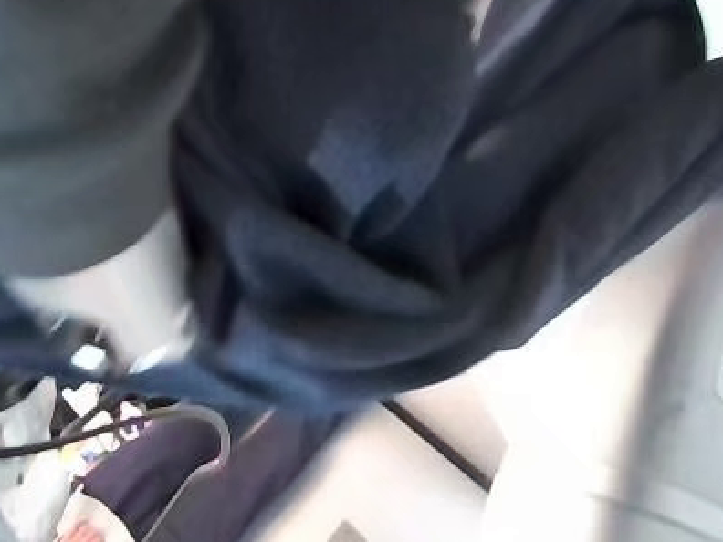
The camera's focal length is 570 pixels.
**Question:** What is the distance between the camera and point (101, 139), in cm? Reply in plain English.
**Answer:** 5.4 cm.

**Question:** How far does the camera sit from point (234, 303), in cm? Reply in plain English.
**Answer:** Approximately 9.3 cm.

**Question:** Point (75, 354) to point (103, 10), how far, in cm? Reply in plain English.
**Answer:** 5.2 cm

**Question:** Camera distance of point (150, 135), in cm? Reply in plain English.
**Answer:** About 5.8 cm from the camera.

